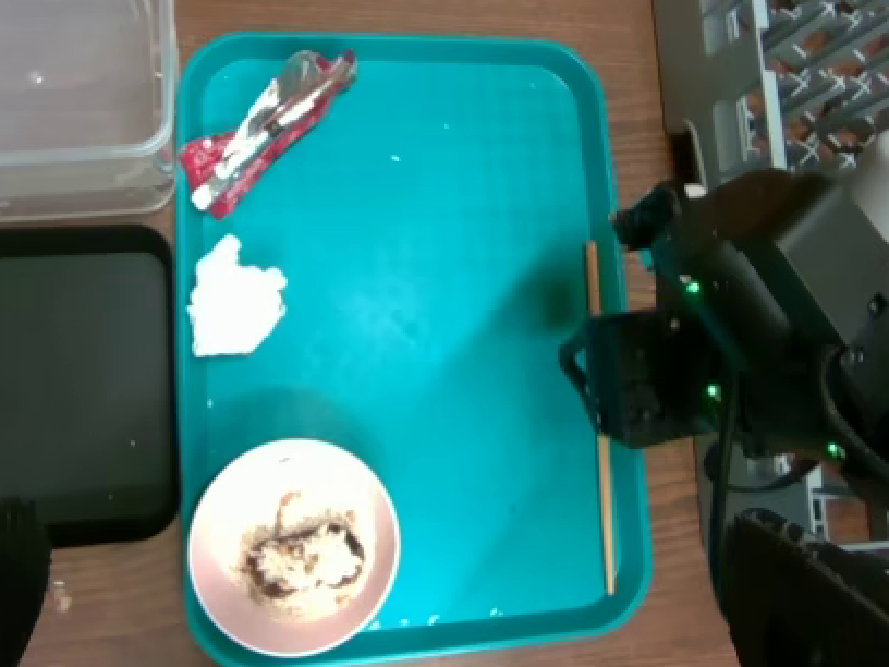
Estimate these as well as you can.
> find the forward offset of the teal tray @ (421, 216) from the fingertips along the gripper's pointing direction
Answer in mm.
396 mm.
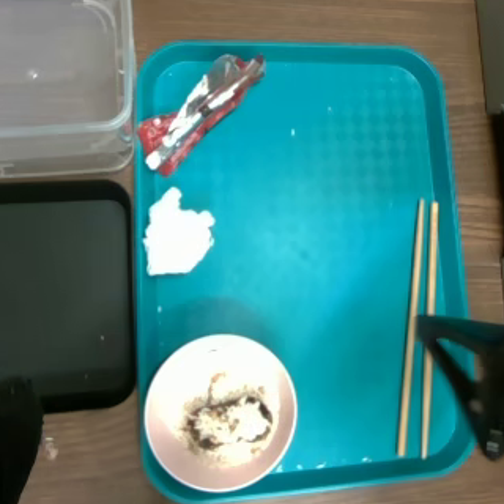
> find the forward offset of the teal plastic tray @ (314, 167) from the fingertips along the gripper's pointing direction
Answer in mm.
401 mm.
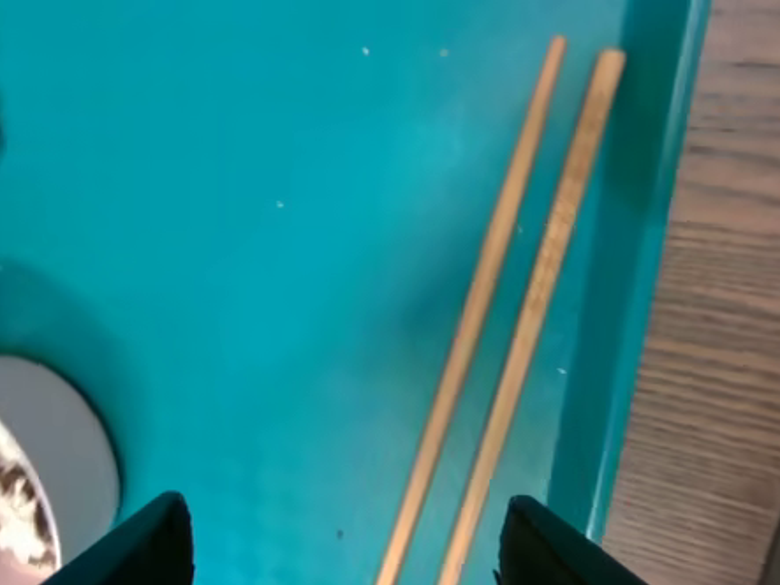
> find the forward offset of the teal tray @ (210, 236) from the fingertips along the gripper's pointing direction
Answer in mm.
127 mm.
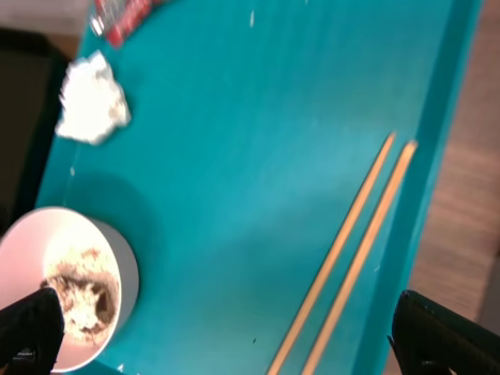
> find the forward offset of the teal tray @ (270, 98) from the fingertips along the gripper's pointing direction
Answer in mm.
206 mm.
